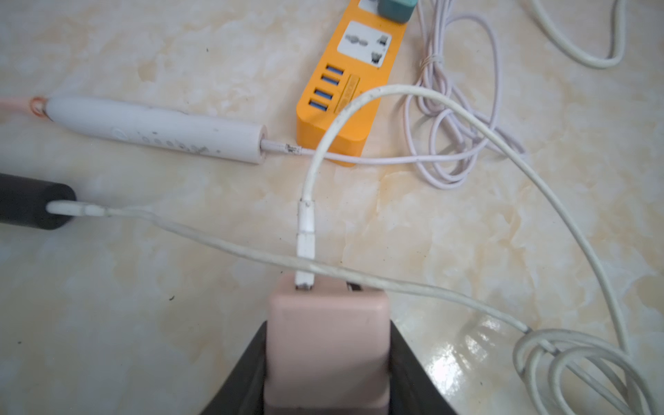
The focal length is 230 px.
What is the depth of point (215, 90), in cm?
17.8
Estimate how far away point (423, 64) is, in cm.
19.5
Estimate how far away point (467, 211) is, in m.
0.165
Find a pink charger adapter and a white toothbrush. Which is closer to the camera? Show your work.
Pink charger adapter: pixel (326, 341), depth ≈ 6.7 cm
White toothbrush: pixel (154, 129), depth ≈ 14.0 cm
Compare the depths: 6.7 < 14.0
Closer to the camera: pink charger adapter
